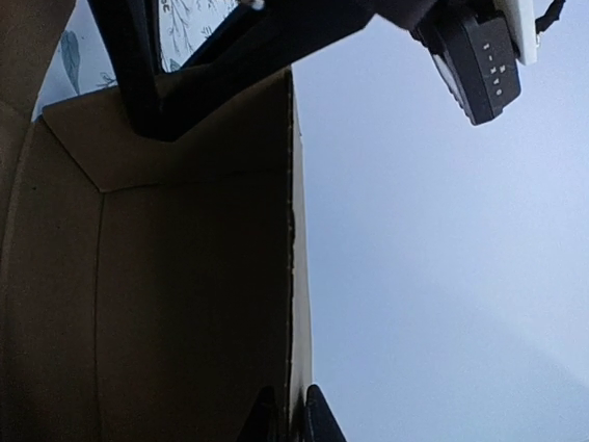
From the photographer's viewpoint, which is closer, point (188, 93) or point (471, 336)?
point (188, 93)

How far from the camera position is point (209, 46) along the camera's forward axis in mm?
102

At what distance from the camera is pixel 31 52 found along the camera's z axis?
9.5 centimetres

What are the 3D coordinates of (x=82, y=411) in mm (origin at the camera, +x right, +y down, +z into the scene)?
(-88, 80, 115)

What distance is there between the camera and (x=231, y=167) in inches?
5.51

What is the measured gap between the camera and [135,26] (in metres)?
0.070

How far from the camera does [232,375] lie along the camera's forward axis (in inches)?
4.97

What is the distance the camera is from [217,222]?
0.141 meters

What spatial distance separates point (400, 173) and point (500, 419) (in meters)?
0.587

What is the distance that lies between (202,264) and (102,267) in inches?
1.88

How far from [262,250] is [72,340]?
8.8 cm

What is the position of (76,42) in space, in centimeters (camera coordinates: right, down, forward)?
(-9.6, -7.9, 12.3)

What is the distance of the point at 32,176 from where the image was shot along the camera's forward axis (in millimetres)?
103

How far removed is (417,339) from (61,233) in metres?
0.646

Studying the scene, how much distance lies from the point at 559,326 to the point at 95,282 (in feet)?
2.629

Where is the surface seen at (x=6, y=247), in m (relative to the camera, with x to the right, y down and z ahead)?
(-0.096, 0.009, 0.091)

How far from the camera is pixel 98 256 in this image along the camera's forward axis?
0.140m

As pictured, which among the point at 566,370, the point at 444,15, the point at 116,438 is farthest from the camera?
the point at 566,370

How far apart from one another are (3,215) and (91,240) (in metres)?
0.049

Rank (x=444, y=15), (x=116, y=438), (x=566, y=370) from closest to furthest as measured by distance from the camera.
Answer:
1. (x=444, y=15)
2. (x=116, y=438)
3. (x=566, y=370)

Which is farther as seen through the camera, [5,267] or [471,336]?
[471,336]

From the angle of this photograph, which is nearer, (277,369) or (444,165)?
(277,369)

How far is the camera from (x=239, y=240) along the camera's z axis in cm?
13.9
